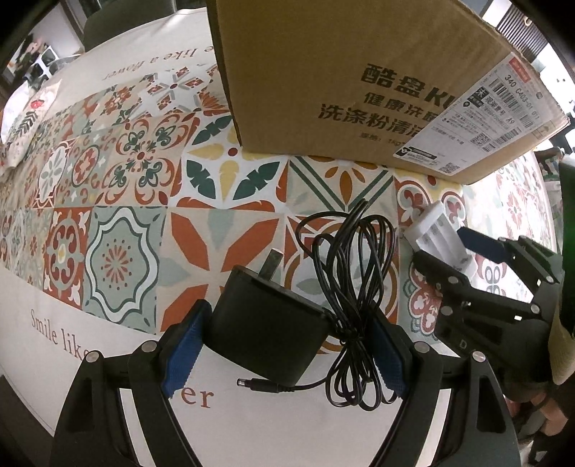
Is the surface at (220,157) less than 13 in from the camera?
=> Yes
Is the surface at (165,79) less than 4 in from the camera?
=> No
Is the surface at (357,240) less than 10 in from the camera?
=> Yes
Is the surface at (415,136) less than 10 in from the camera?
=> Yes
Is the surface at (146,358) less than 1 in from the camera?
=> No
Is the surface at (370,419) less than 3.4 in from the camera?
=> No
